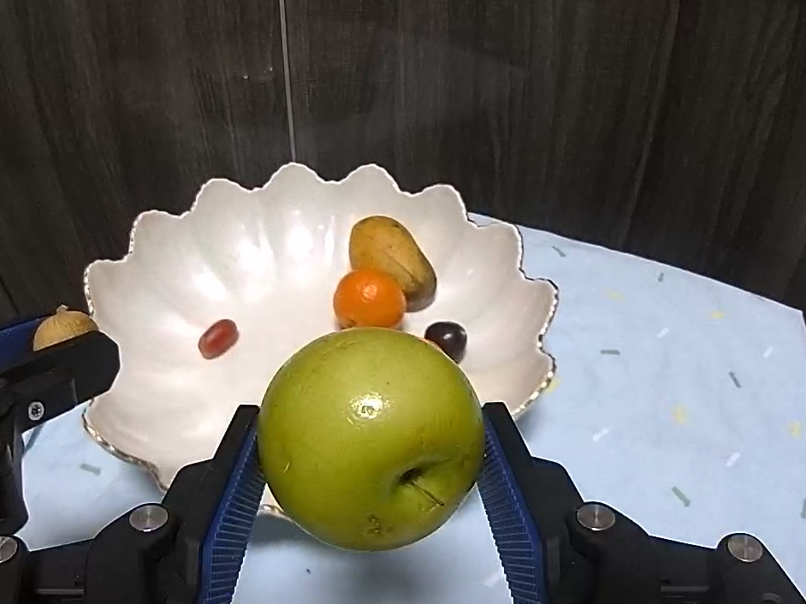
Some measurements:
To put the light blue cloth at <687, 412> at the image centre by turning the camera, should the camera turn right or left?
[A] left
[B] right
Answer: B
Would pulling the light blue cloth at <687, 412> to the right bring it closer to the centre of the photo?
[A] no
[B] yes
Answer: A
